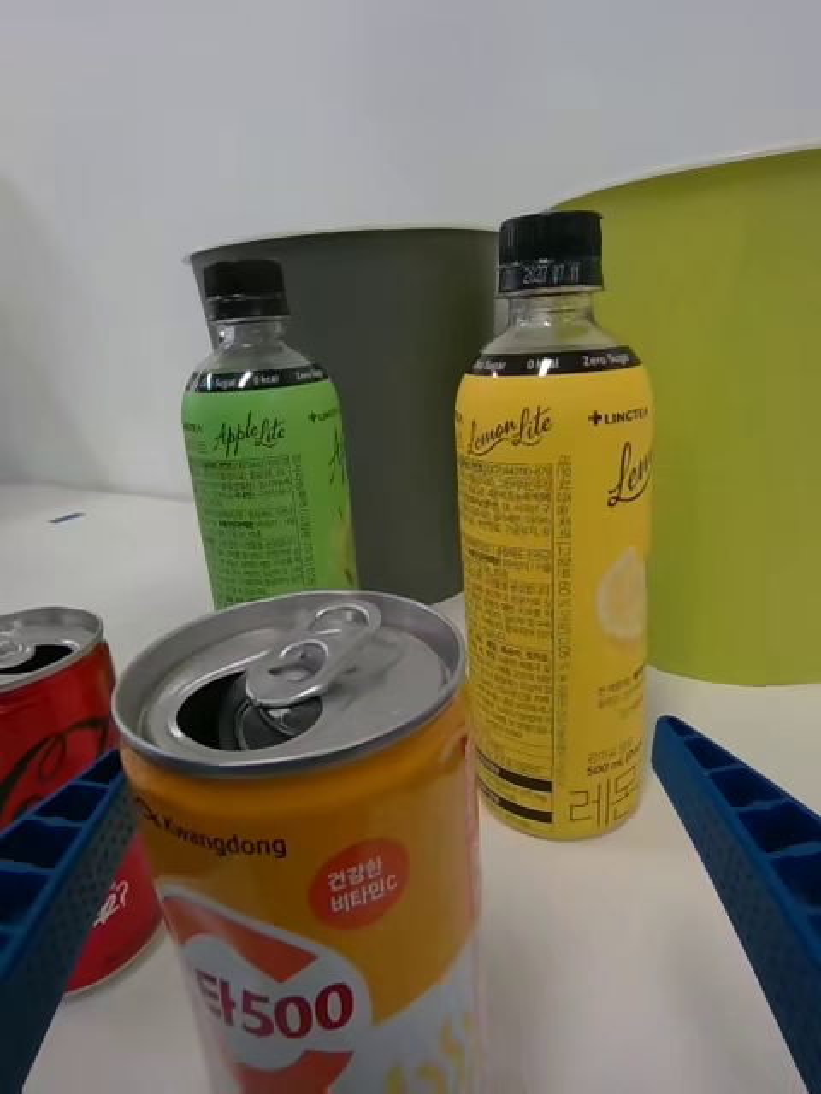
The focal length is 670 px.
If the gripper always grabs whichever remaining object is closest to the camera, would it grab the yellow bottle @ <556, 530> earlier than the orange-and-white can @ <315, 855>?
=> no
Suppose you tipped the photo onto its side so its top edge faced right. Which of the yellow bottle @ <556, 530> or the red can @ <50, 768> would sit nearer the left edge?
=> the red can
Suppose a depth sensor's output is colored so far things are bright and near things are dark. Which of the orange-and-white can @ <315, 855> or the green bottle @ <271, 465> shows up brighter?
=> the green bottle
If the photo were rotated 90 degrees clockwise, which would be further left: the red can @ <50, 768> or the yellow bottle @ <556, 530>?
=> the red can
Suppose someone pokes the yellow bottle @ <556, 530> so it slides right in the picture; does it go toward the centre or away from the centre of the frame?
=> away from the centre
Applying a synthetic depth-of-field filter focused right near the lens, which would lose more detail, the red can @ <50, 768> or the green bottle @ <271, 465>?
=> the green bottle
